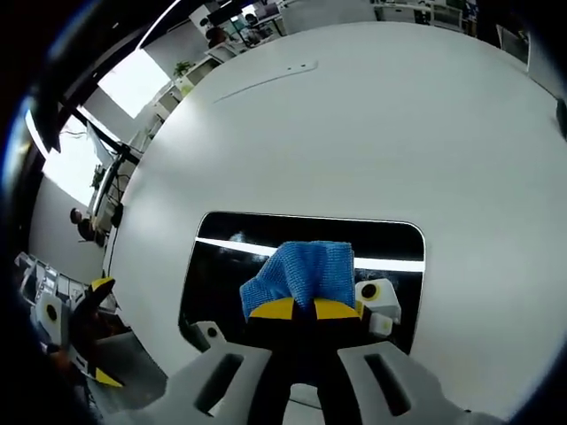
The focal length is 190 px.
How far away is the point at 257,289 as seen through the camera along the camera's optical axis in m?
0.120

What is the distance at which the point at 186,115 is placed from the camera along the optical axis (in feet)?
1.547

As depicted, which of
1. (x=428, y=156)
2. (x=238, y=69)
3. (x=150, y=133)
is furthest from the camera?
(x=150, y=133)

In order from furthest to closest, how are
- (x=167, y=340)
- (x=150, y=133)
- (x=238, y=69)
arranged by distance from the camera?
1. (x=150, y=133)
2. (x=238, y=69)
3. (x=167, y=340)

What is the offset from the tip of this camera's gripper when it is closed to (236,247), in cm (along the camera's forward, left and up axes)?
(4.6, 6.7, 2.4)

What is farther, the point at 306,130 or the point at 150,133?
the point at 150,133

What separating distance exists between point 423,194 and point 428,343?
12.1 centimetres

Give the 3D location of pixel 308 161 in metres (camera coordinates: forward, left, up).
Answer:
(0.187, -0.015, 0.056)

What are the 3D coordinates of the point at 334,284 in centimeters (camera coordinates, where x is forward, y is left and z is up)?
(10.7, -2.5, -4.3)

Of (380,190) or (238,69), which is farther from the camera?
(238,69)

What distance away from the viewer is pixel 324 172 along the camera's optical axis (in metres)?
0.174

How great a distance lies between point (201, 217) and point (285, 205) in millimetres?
120

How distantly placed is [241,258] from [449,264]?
180mm

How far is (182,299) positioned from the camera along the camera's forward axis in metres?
0.175

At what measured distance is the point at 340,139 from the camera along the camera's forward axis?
0.184 m

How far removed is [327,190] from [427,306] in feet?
0.425

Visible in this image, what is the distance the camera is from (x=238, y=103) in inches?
12.85

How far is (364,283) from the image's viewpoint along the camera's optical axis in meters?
0.115

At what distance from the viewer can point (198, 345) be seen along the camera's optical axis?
0.145 metres

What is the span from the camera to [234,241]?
0.582ft

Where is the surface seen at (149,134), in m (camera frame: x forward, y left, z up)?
(3.178, 3.524, 1.977)

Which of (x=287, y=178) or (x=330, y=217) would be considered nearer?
(x=330, y=217)

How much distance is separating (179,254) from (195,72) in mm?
4022

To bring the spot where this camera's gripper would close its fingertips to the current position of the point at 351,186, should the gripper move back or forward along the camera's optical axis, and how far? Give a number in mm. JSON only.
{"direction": "forward", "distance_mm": 30}

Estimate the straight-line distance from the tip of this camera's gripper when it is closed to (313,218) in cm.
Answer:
6.0

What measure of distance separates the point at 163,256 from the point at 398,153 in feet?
1.082

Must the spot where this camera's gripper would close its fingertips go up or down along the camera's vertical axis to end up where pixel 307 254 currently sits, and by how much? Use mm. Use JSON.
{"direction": "up", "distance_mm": 31}
